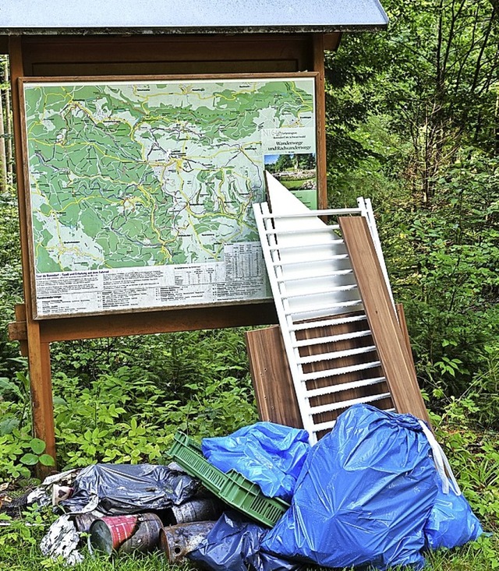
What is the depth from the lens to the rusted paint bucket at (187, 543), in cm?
321.5
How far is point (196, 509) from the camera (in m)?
3.416
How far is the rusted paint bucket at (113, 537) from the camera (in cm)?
325.0
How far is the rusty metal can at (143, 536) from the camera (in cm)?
326.2
